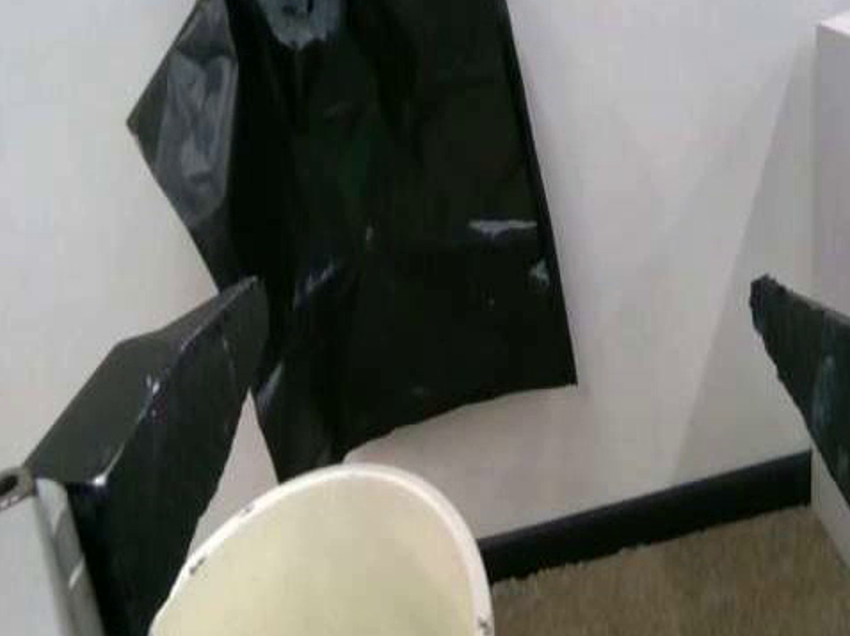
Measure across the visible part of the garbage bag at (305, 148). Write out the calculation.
Real size ≈ 24.8 cm
Edges: (168, 195), (520, 77)
Size in pixels = √((520 - 168)² + (195 - 77)²) = 371 px
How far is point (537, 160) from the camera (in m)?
0.449
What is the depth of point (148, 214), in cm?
51.4
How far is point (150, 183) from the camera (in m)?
0.504
